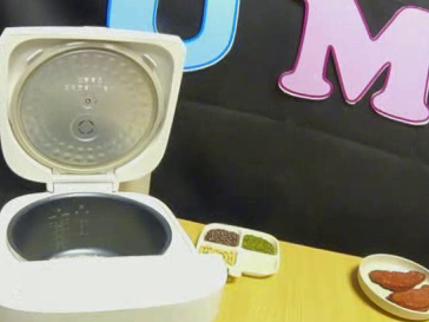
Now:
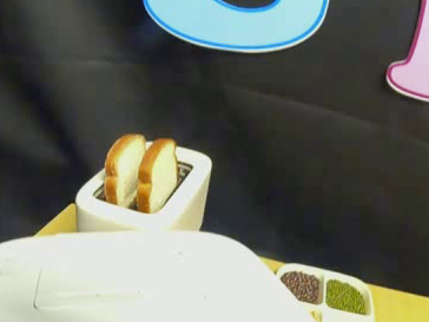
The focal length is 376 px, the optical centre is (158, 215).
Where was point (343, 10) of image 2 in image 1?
[246, 39]
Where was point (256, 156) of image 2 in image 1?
[188, 149]
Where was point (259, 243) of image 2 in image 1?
[188, 211]
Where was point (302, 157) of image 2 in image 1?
[219, 146]
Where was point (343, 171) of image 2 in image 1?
[251, 155]
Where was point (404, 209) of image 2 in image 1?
[304, 182]
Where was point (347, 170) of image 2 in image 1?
[254, 154]
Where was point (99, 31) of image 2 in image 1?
hidden
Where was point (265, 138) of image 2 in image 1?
[192, 133]
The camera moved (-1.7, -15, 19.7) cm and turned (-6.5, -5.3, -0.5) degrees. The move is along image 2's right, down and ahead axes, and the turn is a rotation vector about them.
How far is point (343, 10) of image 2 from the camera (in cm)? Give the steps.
In image 1: (246, 39)
Lens distortion: too large to triangulate
Estimated depth ≈ 40.7 cm
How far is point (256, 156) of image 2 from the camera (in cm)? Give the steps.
In image 1: (188, 149)
Lens distortion: too large to triangulate
Estimated depth ≈ 56.1 cm
